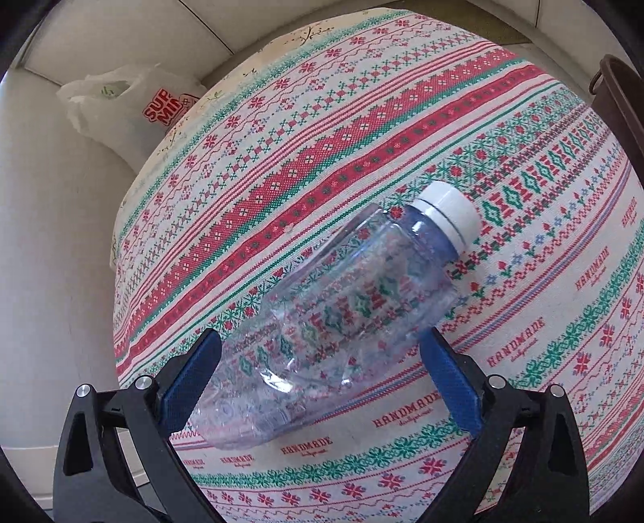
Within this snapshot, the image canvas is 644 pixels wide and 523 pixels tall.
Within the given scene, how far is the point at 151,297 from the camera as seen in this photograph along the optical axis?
0.657 feet

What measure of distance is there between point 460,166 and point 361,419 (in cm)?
15.4

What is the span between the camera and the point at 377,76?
0.15 m

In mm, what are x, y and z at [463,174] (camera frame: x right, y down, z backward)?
(79, -49, -117)

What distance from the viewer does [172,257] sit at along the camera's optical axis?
0.625ft

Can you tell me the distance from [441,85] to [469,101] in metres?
0.03

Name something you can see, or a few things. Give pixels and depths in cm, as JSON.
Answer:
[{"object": "white cap", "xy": [451, 213], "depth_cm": 8.3}]

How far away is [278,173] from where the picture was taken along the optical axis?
16.0 cm

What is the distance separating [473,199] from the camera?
0.11m

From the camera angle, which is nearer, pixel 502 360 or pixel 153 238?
pixel 502 360

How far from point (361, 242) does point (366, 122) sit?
102 mm

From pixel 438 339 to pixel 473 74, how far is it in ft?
0.61

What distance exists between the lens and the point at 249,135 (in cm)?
17.8

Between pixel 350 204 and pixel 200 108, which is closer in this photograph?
pixel 350 204

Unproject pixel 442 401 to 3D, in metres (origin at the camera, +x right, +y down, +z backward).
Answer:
(0.064, 0.074, -0.106)

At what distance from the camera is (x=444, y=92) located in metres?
0.13

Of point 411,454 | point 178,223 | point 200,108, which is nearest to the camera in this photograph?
point 411,454

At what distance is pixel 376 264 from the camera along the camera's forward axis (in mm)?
86
